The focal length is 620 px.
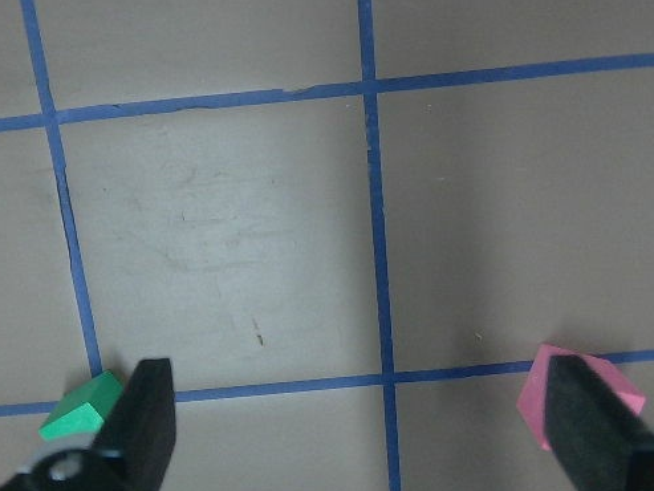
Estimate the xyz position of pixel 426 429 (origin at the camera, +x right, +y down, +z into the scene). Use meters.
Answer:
(0.084, 0.156, 0.536)

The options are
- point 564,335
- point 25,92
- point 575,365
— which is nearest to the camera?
point 575,365

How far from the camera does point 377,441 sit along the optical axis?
1.765ft

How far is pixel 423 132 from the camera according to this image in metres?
0.47

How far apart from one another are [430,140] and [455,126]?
0.02 m

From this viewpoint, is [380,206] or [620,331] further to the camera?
[620,331]

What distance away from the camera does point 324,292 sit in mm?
499

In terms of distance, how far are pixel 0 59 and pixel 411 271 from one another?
0.35 metres

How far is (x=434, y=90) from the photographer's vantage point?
45.7cm

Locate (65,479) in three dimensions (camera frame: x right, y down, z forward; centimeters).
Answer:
(-4.0, 3.6, 9.6)

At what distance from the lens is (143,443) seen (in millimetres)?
120

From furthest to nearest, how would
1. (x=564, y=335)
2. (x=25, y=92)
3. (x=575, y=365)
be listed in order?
(x=564, y=335), (x=25, y=92), (x=575, y=365)

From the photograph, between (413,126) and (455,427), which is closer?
(413,126)

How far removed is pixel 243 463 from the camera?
542mm

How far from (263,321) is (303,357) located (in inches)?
1.78

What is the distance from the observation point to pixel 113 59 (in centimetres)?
44.4

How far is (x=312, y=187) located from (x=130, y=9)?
7.24 inches

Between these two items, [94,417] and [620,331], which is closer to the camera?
[94,417]

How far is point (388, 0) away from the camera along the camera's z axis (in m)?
0.44

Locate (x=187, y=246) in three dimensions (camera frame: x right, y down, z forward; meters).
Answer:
(-0.109, 0.000, 0.486)

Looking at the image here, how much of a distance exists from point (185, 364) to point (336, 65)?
269 mm

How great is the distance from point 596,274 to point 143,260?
359 mm

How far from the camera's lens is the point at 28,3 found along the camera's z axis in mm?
431
